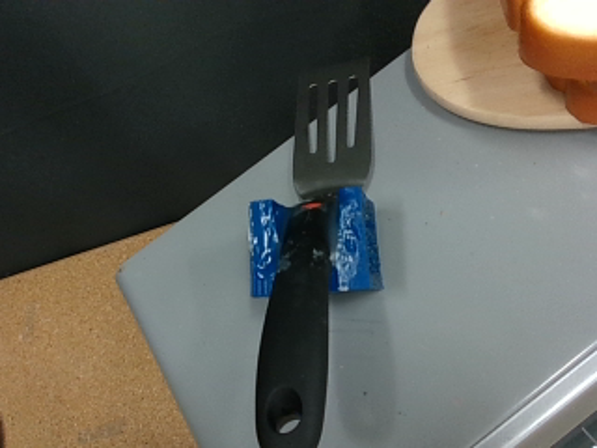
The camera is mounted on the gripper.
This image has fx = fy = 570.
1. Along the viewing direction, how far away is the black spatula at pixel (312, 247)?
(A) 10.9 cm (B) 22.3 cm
(B) 22.3 cm
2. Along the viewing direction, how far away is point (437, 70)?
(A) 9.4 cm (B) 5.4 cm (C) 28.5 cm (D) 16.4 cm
(C) 28.5 cm
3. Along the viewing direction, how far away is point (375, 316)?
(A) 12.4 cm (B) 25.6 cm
(B) 25.6 cm
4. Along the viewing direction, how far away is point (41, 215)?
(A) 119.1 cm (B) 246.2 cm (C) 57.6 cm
(C) 57.6 cm
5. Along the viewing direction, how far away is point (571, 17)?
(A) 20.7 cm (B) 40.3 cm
(A) 20.7 cm
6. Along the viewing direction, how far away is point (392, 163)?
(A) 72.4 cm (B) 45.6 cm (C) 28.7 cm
(C) 28.7 cm
